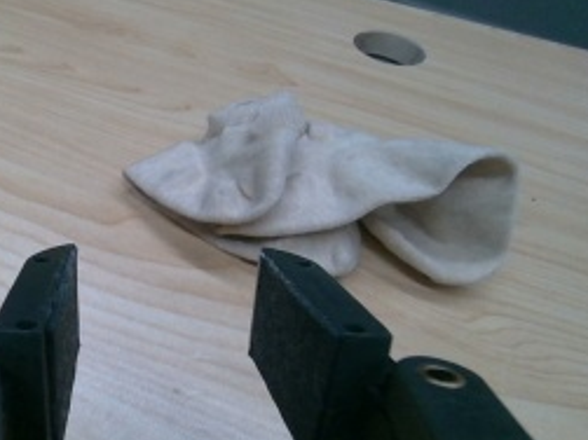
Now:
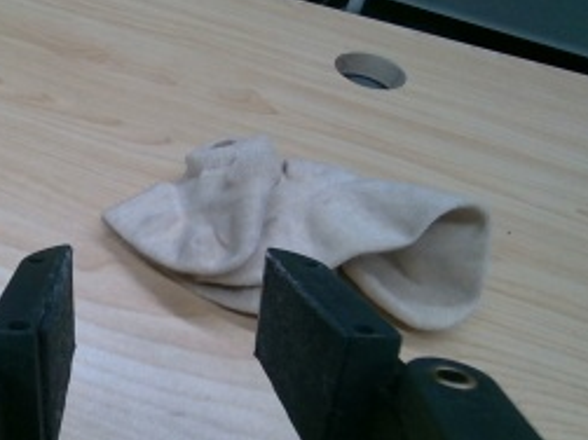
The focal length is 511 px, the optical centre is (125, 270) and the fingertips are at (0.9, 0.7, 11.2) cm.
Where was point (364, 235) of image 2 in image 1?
[389, 186]
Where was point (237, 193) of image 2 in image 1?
[261, 144]
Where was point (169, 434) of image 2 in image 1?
[192, 378]
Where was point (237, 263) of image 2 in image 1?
[261, 211]
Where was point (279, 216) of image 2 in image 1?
[303, 171]
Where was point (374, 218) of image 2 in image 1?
[400, 172]
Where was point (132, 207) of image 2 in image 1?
[154, 163]
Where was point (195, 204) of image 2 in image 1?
[217, 160]
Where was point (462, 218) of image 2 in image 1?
[489, 171]
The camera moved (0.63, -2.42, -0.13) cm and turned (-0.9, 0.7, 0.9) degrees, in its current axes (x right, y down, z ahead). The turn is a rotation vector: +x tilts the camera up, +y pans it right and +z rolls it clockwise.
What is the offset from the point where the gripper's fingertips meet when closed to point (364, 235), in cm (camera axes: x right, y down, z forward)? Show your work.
In image 1: (389, 186)
Lens distortion: small
Corrected for the turn = (389, 186) rotated by (0.9, -0.7, -0.9) degrees = (380, 174)
Parallax in y = 174 - 235 = -61 px
Pixels from centre = 174 - 270 = -96 px
Depth = (focal length · move down - pixels from centre · move ahead) / parallax = (511 · (-2.42) - (-96) · (-0.13)) / (-61) = (-1236.62 - 12.48) / (-61) = -1249.1 / (-61) = 20.5 cm
Right of the camera = (x - centre x) · depth / focal length = (364 - 125) · 20.5 / 511 = 9.6 cm
Down from the camera = (y - centre y) · depth / focal length = (235 - 270) · 20.5 / 511 = -1.4 cm
Offset = (right, down, depth) - fingertips = (9.6, -1.4, 20.5) - (0.9, 0.7, 11.2) = (8.7, -2.1, 9.3) cm
If I closed now, would that point be between the fingertips? no
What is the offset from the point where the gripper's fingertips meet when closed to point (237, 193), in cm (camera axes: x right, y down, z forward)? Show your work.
In image 1: (261, 144)
Lens distortion: small
Corrected for the turn = (261, 144) rotated by (0.9, -0.7, -0.9) degrees = (253, 134)
Parallax in y = 134 - 193 = -59 px
Pixels from centre = 134 - 270 = -136 px
Depth = (focal length · move down - pixels from centre · move ahead) / parallax = (511 · (-2.42) - (-136) · (-0.13)) / (-59) = (-1236.62 - 17.68) / (-59) = -1254.3 / (-59) = 21.3 cm
Right of the camera = (x - centre x) · depth / focal length = (237 - 125) · 21.3 / 511 = 4.7 cm
Down from the camera = (y - centre y) · depth / focal length = (193 - 270) · 21.3 / 511 = -3.2 cm
Offset = (right, down, depth) - fingertips = (4.7, -3.2, 21.3) - (0.9, 0.7, 11.2) = (3.8, -3.9, 10.1) cm
If I closed now, would that point be between the fingertips? no
